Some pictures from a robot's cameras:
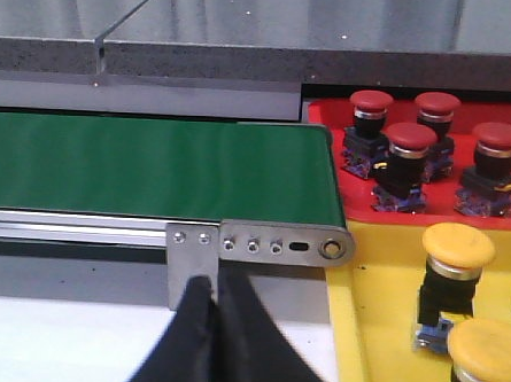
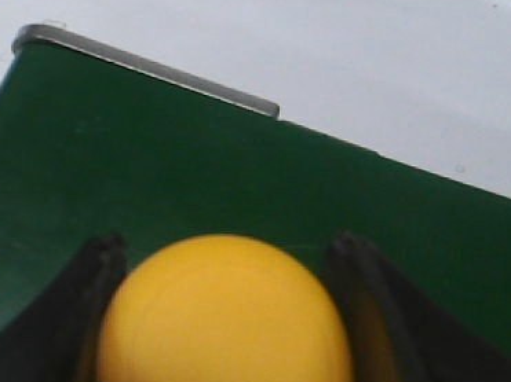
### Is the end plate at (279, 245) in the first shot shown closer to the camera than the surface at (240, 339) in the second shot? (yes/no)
No

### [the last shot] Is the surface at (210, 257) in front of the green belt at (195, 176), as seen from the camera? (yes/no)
Yes

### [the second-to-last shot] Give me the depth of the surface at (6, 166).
0.394 meters

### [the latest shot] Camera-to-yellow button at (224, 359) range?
0.098 meters

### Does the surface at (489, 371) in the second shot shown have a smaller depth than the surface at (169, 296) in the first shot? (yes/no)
Yes

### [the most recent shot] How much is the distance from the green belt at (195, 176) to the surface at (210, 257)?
0.080 meters

